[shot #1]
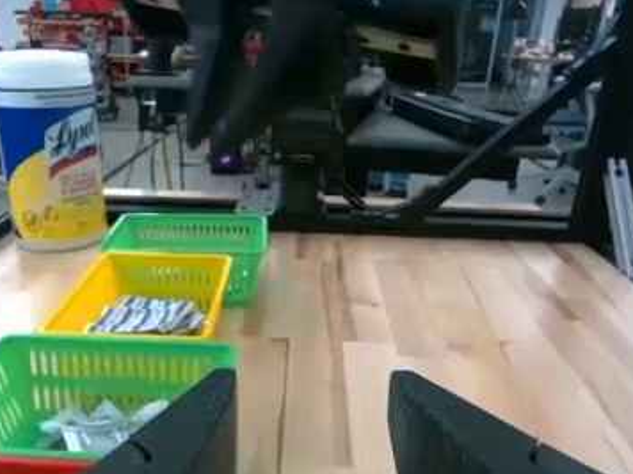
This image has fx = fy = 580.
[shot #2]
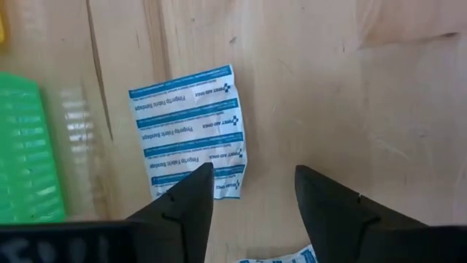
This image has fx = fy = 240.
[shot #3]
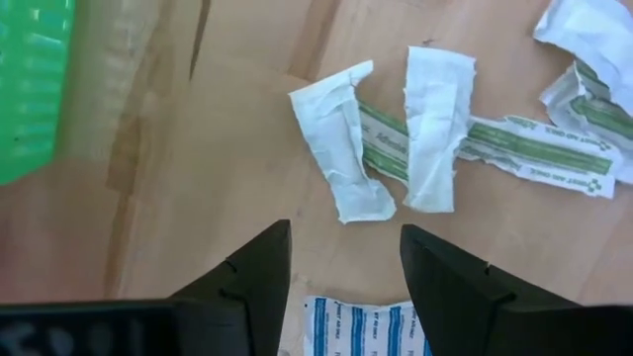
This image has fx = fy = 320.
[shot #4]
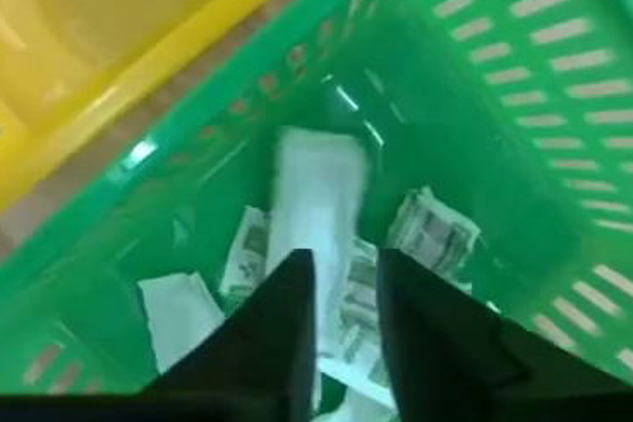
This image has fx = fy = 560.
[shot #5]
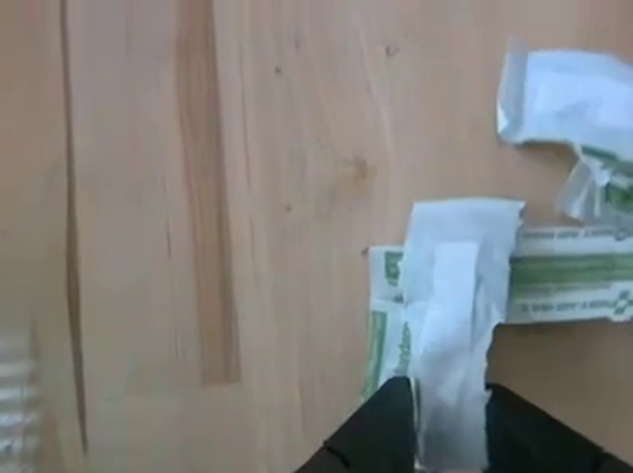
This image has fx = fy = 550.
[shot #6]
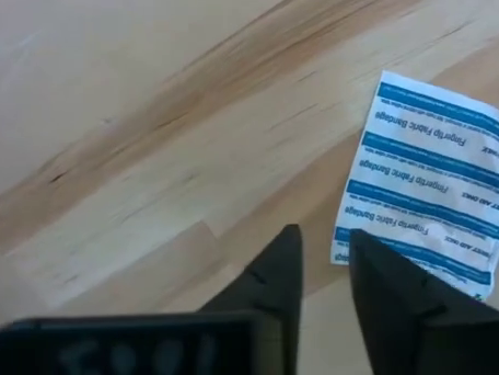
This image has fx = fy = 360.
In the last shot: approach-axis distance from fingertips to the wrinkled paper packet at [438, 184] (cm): 1.1
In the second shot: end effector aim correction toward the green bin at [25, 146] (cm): left: 12.0, then up: 0.7
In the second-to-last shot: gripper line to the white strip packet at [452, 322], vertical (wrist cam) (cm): up: 1.7
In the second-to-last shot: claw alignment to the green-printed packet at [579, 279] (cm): right: 2.7, then up: 2.3
